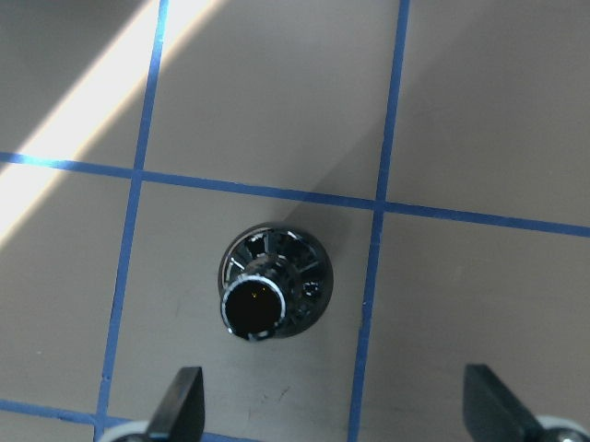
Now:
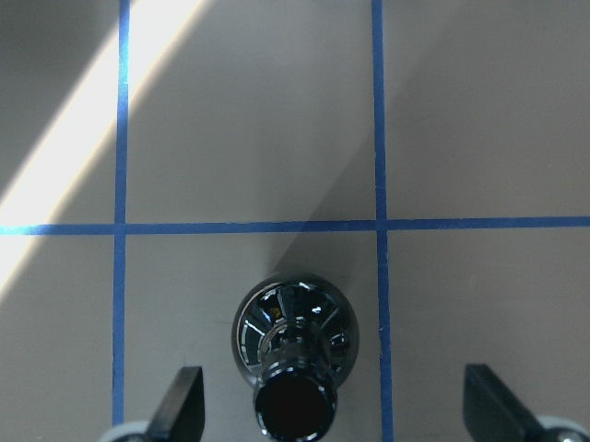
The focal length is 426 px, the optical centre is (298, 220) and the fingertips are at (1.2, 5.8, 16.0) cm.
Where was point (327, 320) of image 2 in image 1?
[306, 268]
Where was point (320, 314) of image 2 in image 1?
[301, 260]
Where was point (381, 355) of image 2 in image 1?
[360, 328]
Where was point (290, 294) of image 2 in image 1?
[277, 239]
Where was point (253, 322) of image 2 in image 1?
[239, 260]
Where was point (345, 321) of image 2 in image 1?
[322, 275]
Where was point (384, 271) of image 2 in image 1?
[376, 249]
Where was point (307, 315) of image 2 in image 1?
[288, 257]
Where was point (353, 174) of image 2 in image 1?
[359, 154]
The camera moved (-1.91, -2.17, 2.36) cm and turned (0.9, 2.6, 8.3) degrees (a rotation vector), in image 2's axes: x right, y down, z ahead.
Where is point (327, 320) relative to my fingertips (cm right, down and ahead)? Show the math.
Same point in image 1: (306, 268)
Lens distortion: small
With the camera's turn undone = (306, 268) rotated by (-0.9, -2.6, -8.3) degrees = (294, 274)
Disparity in y = 274 − 320 = -46 px
Pixels from centre = 274 − 220 = 54 px
Depth = (focal length × move down − pixels from centre × move ahead) / disparity = (426 × (-2.17) − 54 × 2.36) / (-46) = (-924.42 − 127.44) / (-46) = -1051.86 / (-46) = 22.9 cm
Right of the camera = (x − centre x) × depth / focal length = (327 − 298) × 22.9 / 426 = 1.6 cm
Down from the camera = (y − centre y) × depth / focal length = (320 − 220) × 22.9 / 426 = 5.4 cm
From the fingertips = (right, down, depth) − fingertips = (1.6, 5.4, 22.9) − (1.2, 5.8, 16.0) = (0.4, -0.4, 6.9) cm
Between the fingers? no
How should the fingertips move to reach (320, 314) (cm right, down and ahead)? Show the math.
Same point in image 1: (301, 260)
Lens distortion: small
With the camera's turn undone = (301, 260) rotated by (-0.9, -2.6, -8.3) degrees = (288, 267)
Disparity in y = 267 − 314 = -47 px
Pixels from centre = 267 − 220 = 47 px
Depth = (focal length × move down − pixels from centre × move ahead) / disparity = (426 × (-2.17) − 47 × 2.36) / (-47) = (-924.42 − 110.92) / (-47) = -1035.34 / (-47) = 22.0 cm
Right of the camera = (x − centre x) × depth / focal length = (320 − 298) × 22.0 / 426 = 1.1 cm
Down from the camera = (y − centre y) × depth / focal length = (314 − 220) × 22.0 / 426 = 4.9 cm
From the fingertips = (right, down, depth) − fingertips = (1.1, 4.9, 22.0) − (1.2, 5.8, 16.0) = (-0.1, -0.9, 6.0) cm
Between the fingers? no
